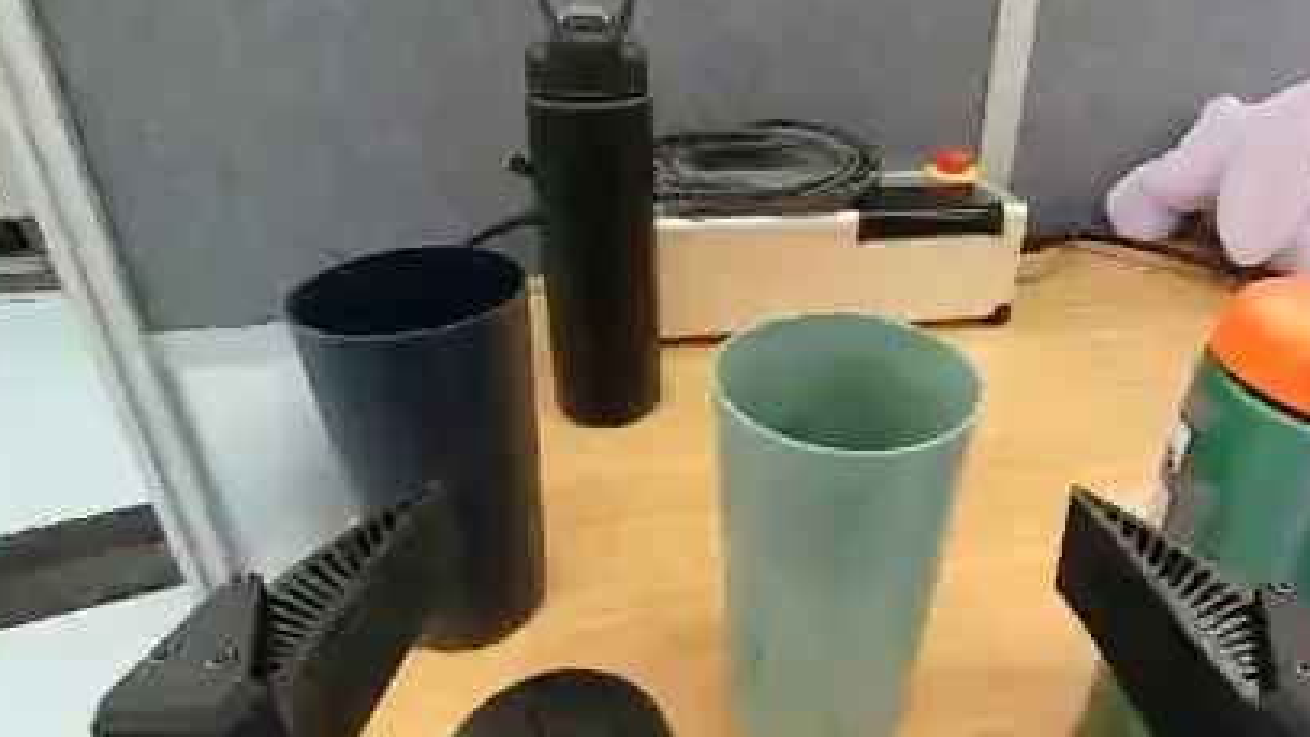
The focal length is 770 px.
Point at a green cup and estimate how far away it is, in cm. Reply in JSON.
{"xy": [841, 410], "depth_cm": 29.9}
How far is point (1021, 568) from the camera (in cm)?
40.3
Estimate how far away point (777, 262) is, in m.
0.591
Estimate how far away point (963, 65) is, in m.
0.771
